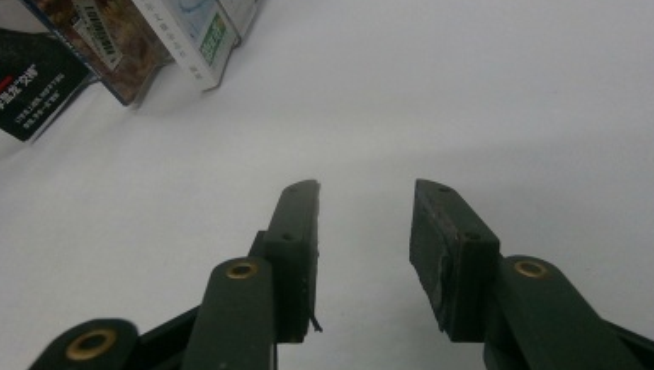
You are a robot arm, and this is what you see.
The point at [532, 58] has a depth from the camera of 0.173 meters.
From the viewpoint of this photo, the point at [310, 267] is 0.077 meters away.
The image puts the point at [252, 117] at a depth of 0.227 meters.
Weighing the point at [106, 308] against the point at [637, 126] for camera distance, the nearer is the point at [637, 126].
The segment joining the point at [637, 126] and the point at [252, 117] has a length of 0.187 meters.
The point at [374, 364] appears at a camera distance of 0.123 meters.
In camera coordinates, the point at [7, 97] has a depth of 0.302 meters.
